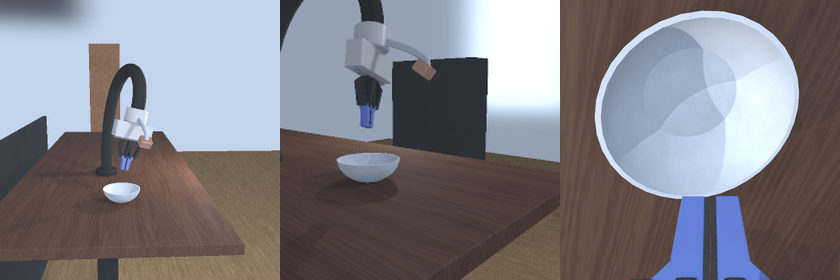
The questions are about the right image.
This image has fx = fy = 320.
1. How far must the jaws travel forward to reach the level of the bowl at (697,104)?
Approximately 0.095 meters.
